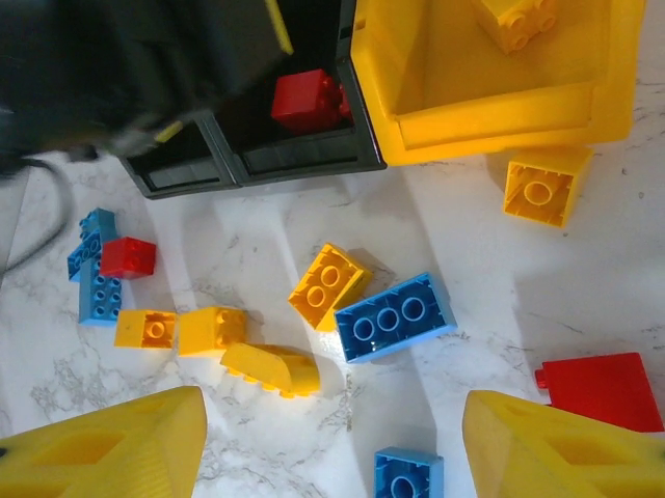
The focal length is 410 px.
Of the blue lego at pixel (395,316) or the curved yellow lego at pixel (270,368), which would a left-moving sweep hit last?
The curved yellow lego
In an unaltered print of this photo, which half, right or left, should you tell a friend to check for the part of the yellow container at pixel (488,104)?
Right
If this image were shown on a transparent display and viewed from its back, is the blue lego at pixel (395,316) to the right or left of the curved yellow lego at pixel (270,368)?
Left
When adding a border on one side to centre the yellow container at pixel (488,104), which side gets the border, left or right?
Right
